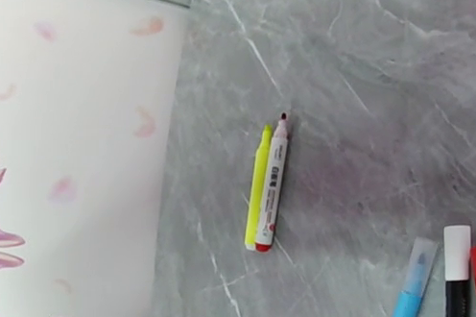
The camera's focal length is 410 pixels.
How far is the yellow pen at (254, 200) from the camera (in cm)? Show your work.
Real size ≈ 12.3 cm
Edge pixels: (247, 248), (266, 125)
Size in pixels = √((266 - 247)² + (248 - 125)²) = 124 px
Depth = focal length × real size / size in pixels = 410 × 12.3 / 124 = 40.7 cm
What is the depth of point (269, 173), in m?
0.377
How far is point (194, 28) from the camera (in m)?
0.628
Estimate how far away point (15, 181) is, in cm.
58.5
